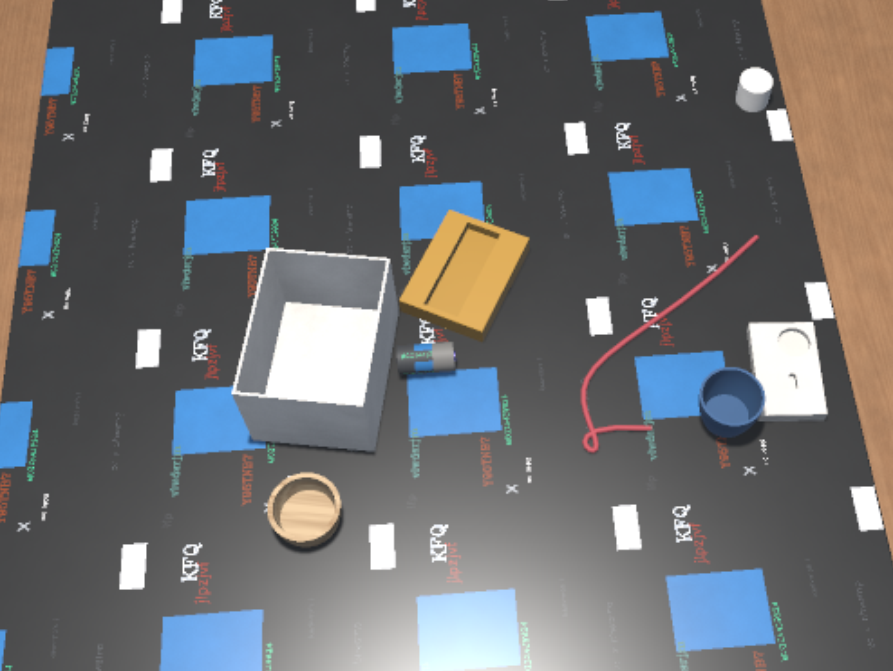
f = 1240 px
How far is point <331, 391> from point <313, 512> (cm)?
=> 11 centimetres
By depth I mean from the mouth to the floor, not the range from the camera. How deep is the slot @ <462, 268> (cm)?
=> 1 centimetre
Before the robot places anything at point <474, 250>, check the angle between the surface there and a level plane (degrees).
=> 0 deg
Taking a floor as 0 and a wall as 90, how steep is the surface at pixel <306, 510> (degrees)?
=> 0 deg
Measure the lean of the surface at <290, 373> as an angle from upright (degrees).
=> 90 deg
